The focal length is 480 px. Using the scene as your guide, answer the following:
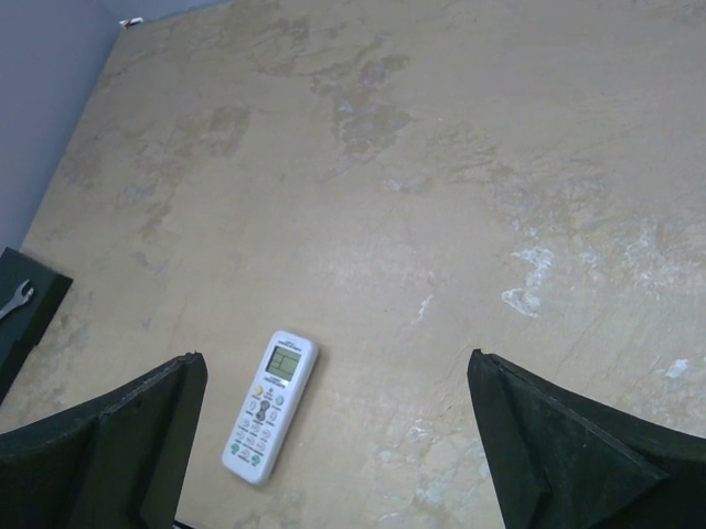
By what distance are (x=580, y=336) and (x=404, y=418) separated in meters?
0.15

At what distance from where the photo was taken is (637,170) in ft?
1.28

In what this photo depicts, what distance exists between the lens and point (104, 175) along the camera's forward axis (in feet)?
2.33

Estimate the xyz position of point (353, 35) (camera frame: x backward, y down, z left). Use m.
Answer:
(-0.594, -0.283, 0.000)

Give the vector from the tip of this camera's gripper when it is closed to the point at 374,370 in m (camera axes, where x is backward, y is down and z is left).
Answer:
(-0.271, 0.065, -0.024)

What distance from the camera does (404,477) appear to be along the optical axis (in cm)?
37.5

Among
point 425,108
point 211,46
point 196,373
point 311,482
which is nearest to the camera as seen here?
point 196,373

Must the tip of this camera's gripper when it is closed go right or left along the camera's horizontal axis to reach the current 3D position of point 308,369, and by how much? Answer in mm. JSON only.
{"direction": "left", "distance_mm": 35}

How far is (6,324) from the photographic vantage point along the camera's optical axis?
2.073 ft

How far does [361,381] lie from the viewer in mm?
420

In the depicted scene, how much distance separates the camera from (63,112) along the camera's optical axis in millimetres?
819

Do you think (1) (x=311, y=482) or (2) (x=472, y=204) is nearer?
(1) (x=311, y=482)

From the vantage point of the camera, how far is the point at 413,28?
558mm

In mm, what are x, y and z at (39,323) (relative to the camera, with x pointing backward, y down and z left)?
(-622, 79, 418)

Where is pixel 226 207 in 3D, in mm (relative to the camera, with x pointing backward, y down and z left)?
(-572, -68, 152)

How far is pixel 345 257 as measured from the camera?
476 millimetres

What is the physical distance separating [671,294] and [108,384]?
56.4cm

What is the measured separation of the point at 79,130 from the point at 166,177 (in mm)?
276

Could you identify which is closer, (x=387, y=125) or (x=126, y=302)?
(x=387, y=125)

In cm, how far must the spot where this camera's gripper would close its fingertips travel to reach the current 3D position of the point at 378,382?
27.7

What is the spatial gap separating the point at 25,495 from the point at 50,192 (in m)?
0.84

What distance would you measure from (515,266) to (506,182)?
0.08m

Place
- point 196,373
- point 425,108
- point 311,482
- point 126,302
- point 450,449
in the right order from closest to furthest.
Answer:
1. point 196,373
2. point 450,449
3. point 311,482
4. point 425,108
5. point 126,302

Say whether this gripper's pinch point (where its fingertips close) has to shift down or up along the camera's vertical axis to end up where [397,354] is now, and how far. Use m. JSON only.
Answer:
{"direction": "down", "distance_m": 0.050}

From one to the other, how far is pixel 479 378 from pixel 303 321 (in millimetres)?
342

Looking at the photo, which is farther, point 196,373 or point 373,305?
point 373,305

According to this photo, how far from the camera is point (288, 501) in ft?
1.33
